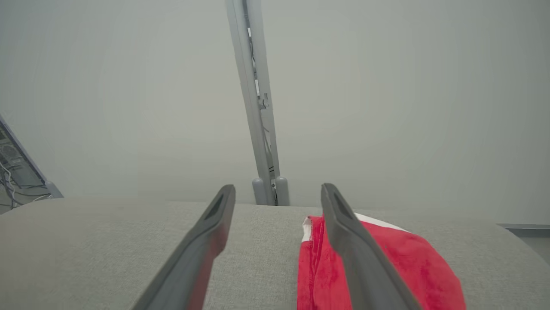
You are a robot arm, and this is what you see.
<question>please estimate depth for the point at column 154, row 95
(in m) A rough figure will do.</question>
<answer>Around 0.61 m</answer>
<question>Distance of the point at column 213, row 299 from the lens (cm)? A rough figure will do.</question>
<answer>Around 23 cm</answer>
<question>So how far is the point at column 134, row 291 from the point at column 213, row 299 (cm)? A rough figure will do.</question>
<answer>Around 10 cm</answer>
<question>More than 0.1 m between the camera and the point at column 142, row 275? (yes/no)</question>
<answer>Yes</answer>
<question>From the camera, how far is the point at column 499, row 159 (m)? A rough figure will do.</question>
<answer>Around 0.53 m</answer>
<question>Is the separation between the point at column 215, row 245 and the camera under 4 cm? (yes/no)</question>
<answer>No</answer>
